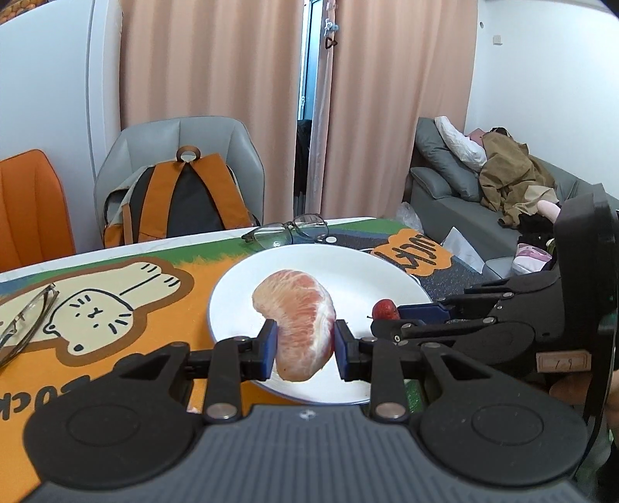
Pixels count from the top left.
Give me the difference in range between the spot at (x=430, y=241) and the white plate near (x=356, y=267), the first being farther. Report lengths in m. Just the number. Answer: 0.141
Where in the image can you see a red fruit? Answer: (x=384, y=310)
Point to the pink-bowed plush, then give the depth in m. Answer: can't see any pink-bowed plush
